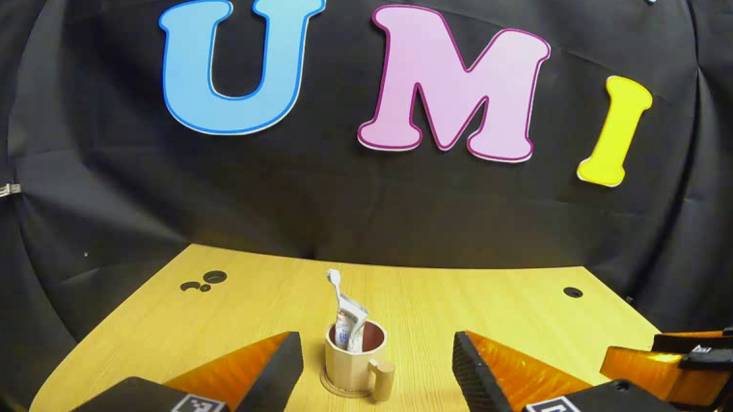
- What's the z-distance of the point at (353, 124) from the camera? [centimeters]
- 53.6 centimeters.
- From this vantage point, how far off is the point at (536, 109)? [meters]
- 0.523 meters.
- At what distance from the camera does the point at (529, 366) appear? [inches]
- 4.0 inches.
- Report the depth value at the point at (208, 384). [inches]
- 3.5 inches.
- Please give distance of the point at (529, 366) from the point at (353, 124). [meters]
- 0.506 meters.
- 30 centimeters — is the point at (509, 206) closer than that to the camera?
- No.
